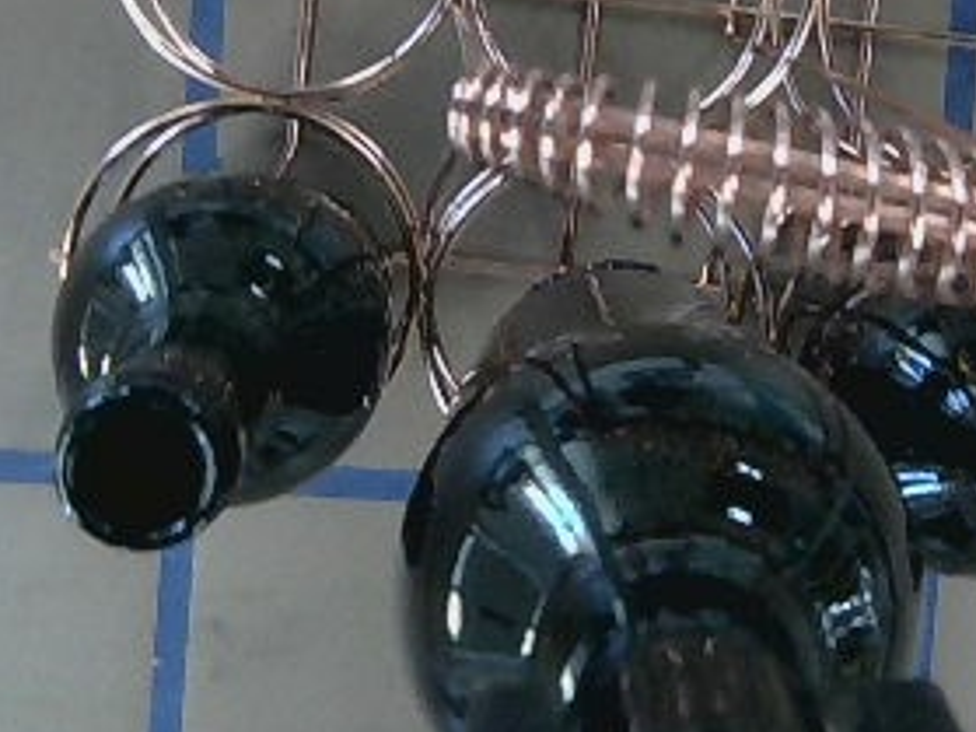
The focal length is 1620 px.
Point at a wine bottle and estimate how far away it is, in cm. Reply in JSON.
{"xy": [222, 309], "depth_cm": 30.4}
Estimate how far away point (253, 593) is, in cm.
50.7
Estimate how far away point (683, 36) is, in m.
0.51
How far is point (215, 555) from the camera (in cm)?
50.6
